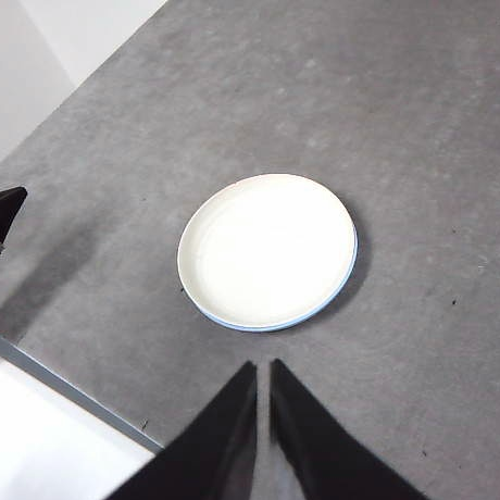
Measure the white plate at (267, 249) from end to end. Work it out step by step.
Actual size ≈ 19.7 cm
Opposite edges: (190, 298), (344, 206)
Size in the image = √((344 − 190)² + (298 − 206)²) = 179 px
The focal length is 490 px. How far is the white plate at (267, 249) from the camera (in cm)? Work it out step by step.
Distance from the camera = focal length × actual size / size in the image = 490 × 19.7 / 179 = 53.9 cm
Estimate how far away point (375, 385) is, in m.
0.451
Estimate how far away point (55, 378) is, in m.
0.559
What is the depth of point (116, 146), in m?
0.771
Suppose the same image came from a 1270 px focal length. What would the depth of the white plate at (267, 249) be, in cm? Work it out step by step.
Distance from the camera = focal length × actual size / size in the image = 1270 × 19.7 / 179 = 139.8 cm
